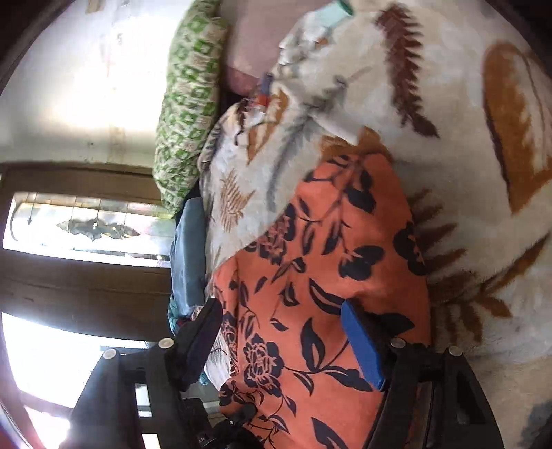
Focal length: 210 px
Query: Tell me: the surface at x=296, y=365 or the surface at x=444, y=252, which is nearer the camera?
Result: In this photo, of the surface at x=296, y=365 and the surface at x=444, y=252, the one closer to the camera is the surface at x=444, y=252.
Query: Does the surface at x=121, y=252 fall at a range of less than 50 cm from the camera?
Result: Nope
Query: Camera-to-surface at x=369, y=234 range? Round it.
Result: Relative to the camera, the surface at x=369, y=234 sits at a depth of 11 cm.
Query: Can you tell how far the surface at x=203, y=177 is from the camera? Round it.
Result: The surface at x=203, y=177 is at a depth of 61 cm.
Query: Can you tell me whether the surface at x=293, y=207 or the surface at x=204, y=119 is closer to the camera?
Result: Of the surface at x=293, y=207 and the surface at x=204, y=119, the lower depth value goes to the surface at x=293, y=207.
Query: Find the real distance, not the image one, between the surface at x=369, y=234 and the surface at x=203, y=177. Round it.
Result: The distance of the surface at x=369, y=234 from the surface at x=203, y=177 is about 61 cm.
Query: For the log: distance between the surface at x=121, y=252 and the surface at x=293, y=207? Round it.
Result: A straight line from the surface at x=121, y=252 to the surface at x=293, y=207 would be 117 cm long.
